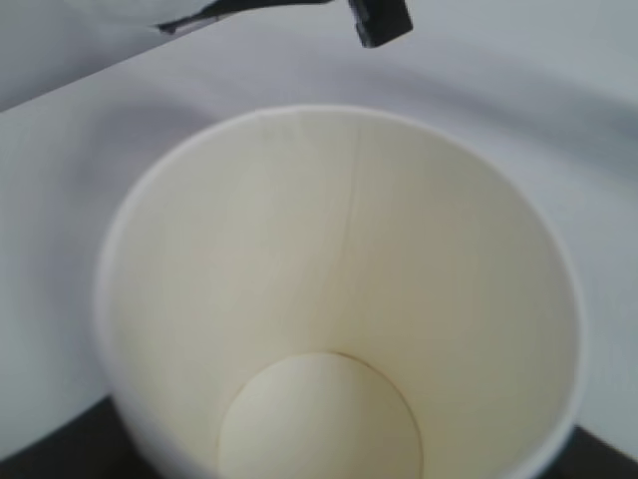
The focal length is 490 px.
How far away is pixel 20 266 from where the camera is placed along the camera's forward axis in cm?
24.4

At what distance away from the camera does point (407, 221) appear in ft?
0.388

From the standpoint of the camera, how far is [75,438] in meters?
0.074

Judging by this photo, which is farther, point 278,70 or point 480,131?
point 278,70

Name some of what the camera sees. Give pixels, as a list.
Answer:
- cup (339, 300)

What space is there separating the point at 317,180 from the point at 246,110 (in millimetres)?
261

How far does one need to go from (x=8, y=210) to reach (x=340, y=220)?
0.229m

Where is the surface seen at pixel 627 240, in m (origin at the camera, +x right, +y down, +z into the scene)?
(0.178, 0.010, 0.286)

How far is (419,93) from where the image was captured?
1.283 feet

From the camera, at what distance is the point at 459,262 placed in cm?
11.1

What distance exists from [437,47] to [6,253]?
1.238ft

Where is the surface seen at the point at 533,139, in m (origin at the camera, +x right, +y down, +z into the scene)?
(0.154, -0.060, 0.354)

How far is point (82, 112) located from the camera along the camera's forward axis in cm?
34.2

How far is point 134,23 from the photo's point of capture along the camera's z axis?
1.425 feet

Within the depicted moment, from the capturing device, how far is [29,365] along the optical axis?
0.208 m

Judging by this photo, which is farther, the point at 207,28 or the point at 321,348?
the point at 207,28

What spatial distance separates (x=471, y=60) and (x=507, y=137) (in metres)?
0.118

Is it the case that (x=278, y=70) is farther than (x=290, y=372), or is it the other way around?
(x=278, y=70)
